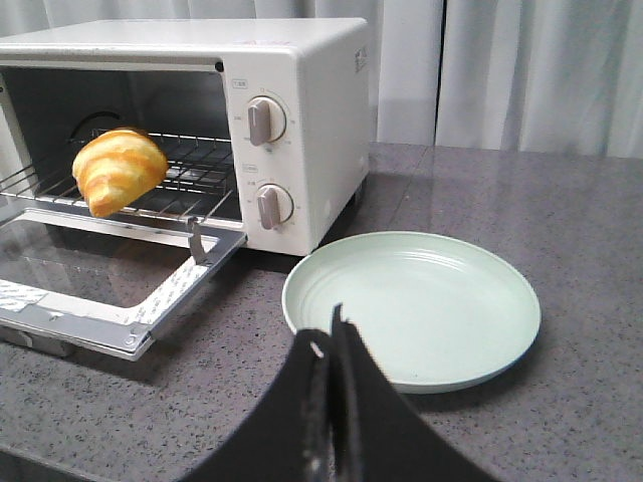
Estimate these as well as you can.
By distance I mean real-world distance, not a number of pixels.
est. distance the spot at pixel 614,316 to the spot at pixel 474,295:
10.6 cm
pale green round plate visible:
yes
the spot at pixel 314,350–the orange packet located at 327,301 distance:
not in this picture
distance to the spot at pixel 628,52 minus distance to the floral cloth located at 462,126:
not found
